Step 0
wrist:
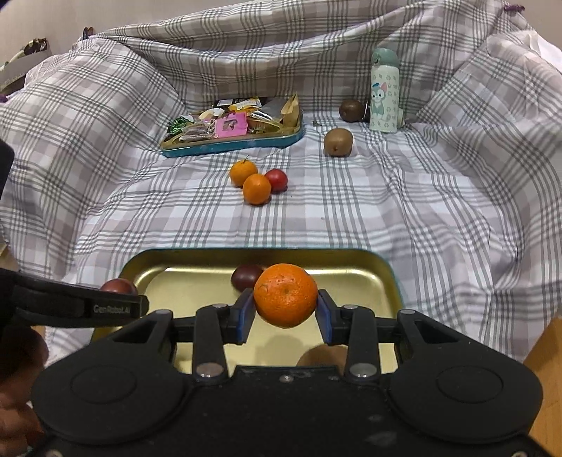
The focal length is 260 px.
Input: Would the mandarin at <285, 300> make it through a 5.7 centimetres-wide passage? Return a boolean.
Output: True
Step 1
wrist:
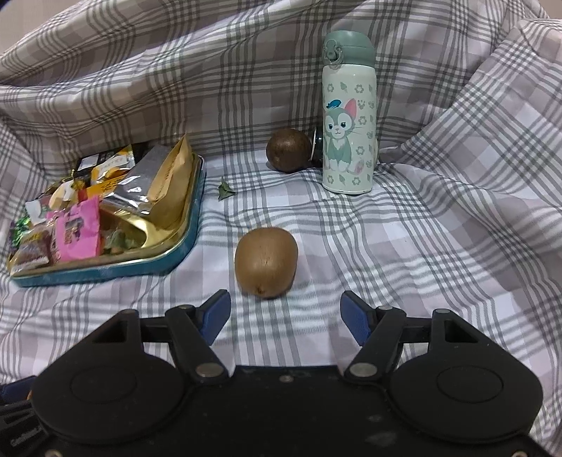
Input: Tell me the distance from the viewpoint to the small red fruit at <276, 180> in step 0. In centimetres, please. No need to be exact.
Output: 36 centimetres
